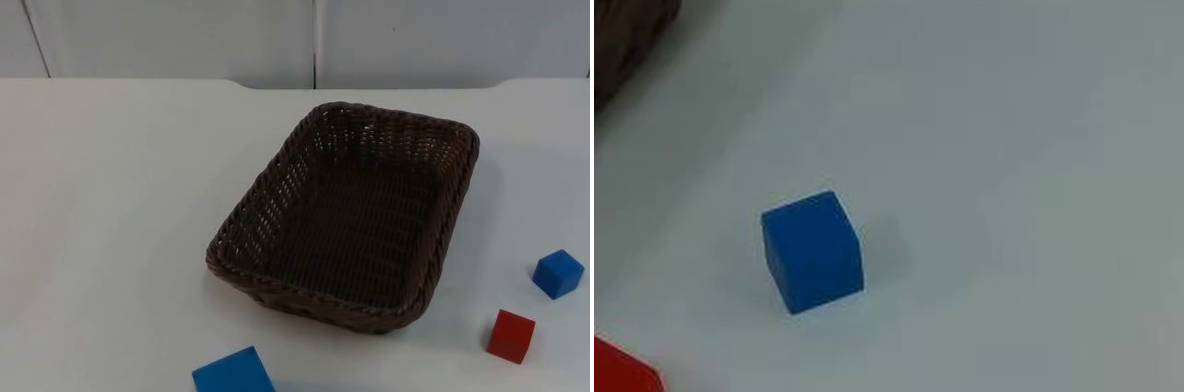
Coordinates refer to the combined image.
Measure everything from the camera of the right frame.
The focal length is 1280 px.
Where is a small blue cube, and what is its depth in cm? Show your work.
Position in the image: (812, 253)
Edges: (795, 200), (831, 301)
Span in pixels = √((831 - 795)² + (301 - 200)²) = 107 px
Real span ≈ 4.0 cm
Distance = focal length × real span / span in pixels = 1280 × 4.0 / 107 = 47.9 cm
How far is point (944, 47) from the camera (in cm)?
56.4
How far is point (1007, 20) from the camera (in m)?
0.57
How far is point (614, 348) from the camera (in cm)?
43.5
